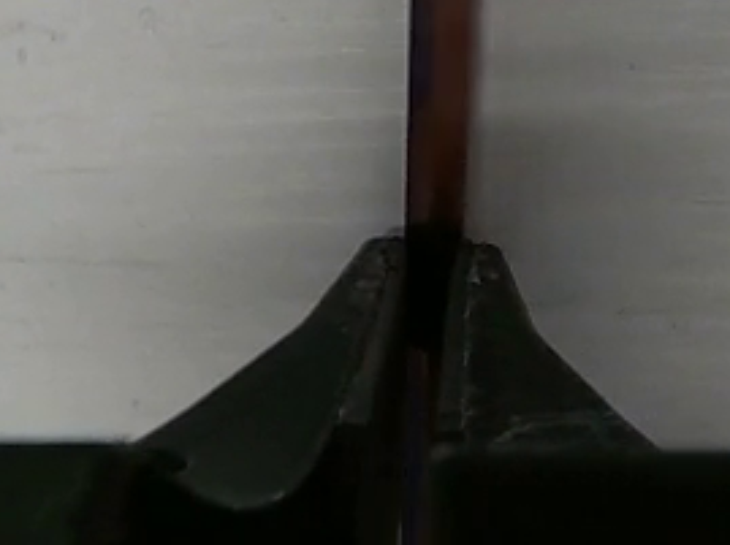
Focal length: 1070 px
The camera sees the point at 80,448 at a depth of 37 millimeters.
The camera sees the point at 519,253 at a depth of 144 millimeters.
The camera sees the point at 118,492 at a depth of 37 millimeters.
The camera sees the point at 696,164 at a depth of 134 millimeters.
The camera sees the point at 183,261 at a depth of 153 millimeters.
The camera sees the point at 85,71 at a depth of 144 millimeters.
